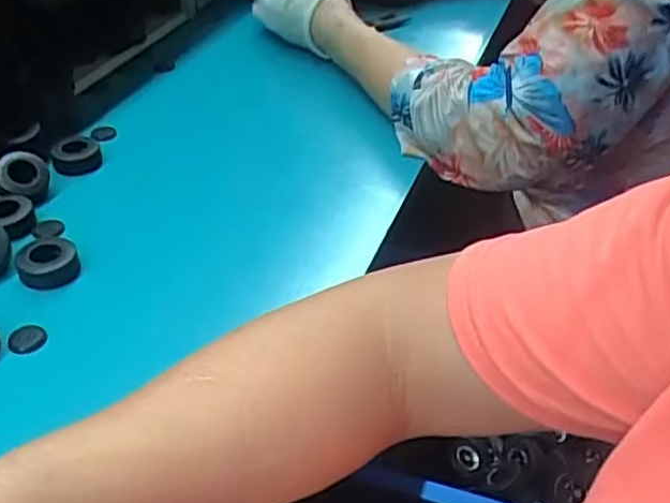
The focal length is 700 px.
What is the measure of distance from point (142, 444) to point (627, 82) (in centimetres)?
42.2

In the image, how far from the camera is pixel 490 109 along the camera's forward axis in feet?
1.660

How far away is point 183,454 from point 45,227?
0.283 m

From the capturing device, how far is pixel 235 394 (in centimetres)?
29.4

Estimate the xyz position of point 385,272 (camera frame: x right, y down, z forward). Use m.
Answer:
(0.025, 0.011, 0.344)

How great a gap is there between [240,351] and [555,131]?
0.311 meters

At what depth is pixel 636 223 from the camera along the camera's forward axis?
0.864ft

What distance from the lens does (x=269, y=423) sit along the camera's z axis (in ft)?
0.961

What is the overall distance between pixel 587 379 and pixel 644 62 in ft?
1.079

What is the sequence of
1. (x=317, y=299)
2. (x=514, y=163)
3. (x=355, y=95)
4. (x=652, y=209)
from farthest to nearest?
(x=355, y=95) > (x=514, y=163) > (x=317, y=299) > (x=652, y=209)

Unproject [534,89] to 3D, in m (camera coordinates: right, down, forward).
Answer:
(0.140, -0.114, 0.497)

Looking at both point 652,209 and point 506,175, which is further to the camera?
point 506,175

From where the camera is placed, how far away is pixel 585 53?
1.618 feet

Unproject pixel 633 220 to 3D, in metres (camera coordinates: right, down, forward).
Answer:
(0.112, -0.012, 0.266)

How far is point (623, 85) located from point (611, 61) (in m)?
0.024

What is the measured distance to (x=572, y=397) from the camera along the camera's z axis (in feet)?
0.895

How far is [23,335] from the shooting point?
0.404 m

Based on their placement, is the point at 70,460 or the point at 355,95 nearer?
the point at 70,460

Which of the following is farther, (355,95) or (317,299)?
(355,95)

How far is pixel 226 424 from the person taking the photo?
0.288 metres

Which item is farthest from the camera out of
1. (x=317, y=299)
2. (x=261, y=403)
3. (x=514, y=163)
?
(x=514, y=163)

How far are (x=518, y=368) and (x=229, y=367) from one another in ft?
0.395

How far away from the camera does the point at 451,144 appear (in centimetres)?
53.4
